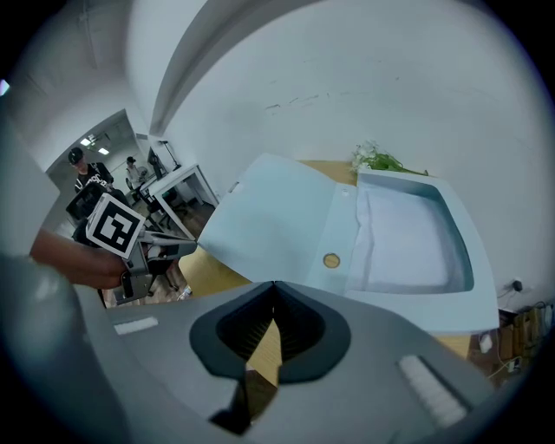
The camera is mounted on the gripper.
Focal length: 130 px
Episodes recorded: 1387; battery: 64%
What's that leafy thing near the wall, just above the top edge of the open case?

It's a bit of green plant with small leaves, peeking out from behind the case.

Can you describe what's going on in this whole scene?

A gripper with dark jaws reaches toward a pale blue case lying open on a wooden-looking table beside a white wall. On the left, an arm is close to another device that carries a black and white square marker. Farther back, there are people and a white desk in another part of the room.

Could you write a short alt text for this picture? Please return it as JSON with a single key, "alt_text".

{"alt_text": "Fisheye view past a gripper's dark jaws toward an open pale blue case on a table against a white wall"}

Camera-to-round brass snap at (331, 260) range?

205 mm

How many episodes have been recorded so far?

1387 episodes

